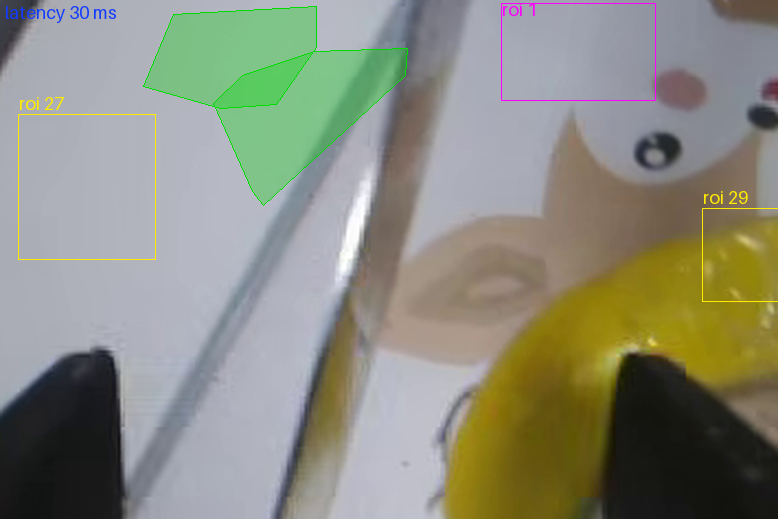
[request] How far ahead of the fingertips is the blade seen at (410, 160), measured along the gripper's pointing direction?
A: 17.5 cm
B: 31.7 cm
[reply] A: 17.5 cm
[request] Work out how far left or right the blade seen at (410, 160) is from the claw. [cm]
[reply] 1.6 cm to the right
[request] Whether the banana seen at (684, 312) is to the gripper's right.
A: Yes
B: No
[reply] A: Yes
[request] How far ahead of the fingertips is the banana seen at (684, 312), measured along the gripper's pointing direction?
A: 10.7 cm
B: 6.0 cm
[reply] A: 10.7 cm
